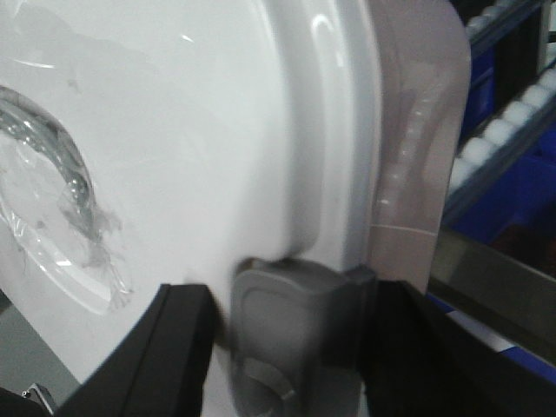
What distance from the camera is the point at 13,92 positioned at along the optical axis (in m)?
0.151

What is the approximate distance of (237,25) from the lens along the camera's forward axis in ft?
0.265

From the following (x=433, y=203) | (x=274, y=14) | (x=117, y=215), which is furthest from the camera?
(x=117, y=215)

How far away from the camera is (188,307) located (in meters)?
0.096

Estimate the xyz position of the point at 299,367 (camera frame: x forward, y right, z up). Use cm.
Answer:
(9.3, 0.4, -3.7)

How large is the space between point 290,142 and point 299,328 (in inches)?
1.47

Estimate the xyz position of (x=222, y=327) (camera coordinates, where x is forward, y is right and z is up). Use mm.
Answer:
(111, -14, -34)

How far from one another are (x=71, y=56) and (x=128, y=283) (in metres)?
0.080

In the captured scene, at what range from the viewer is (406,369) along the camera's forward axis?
0.260ft

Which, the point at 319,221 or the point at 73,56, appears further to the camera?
the point at 73,56

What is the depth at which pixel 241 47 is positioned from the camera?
83 millimetres

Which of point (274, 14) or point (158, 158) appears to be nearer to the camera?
point (274, 14)

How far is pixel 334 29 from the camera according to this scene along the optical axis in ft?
0.256

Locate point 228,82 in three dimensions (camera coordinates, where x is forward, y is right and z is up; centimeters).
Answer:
(8.8, -1.0, 2.3)

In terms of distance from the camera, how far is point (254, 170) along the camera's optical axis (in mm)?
94

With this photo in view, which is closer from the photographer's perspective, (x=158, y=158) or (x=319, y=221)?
(x=319, y=221)

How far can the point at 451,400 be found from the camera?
0.222 feet

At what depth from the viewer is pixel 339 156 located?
87mm

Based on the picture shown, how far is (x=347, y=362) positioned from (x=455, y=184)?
0.346m

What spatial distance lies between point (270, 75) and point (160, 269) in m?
0.081

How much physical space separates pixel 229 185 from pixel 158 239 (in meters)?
0.042

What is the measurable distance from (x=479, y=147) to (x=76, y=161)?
15.39 inches

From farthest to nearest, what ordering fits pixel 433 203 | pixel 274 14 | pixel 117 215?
pixel 117 215 → pixel 433 203 → pixel 274 14
